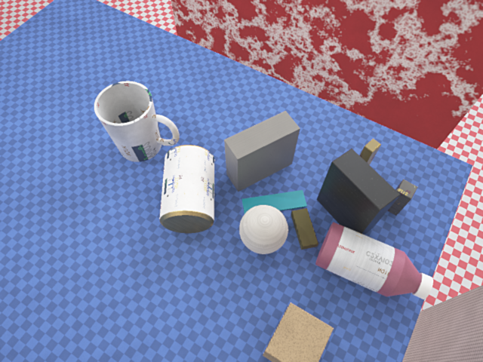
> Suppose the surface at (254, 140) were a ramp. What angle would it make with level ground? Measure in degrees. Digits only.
0
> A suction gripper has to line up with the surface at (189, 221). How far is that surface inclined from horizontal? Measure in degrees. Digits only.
90
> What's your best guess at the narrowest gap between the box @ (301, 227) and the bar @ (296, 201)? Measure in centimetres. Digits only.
0.7
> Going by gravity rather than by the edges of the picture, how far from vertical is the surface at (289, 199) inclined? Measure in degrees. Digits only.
90
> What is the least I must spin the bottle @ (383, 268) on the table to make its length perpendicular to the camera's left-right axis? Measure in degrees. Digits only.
64
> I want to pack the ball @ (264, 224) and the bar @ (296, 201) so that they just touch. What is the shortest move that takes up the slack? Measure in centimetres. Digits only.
1.5
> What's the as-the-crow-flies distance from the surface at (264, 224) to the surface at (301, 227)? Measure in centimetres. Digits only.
7.9
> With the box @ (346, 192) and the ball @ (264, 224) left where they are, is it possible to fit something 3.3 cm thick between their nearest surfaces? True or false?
True
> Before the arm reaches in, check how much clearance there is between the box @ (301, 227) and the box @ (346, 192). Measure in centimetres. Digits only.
2.6
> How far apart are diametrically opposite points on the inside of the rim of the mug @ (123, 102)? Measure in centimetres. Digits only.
7.5
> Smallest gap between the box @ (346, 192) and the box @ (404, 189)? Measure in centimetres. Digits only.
3.6
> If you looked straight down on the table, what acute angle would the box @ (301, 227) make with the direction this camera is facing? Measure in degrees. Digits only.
12
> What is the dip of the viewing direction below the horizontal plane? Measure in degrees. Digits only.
61
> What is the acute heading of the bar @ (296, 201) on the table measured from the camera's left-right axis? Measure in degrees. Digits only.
9
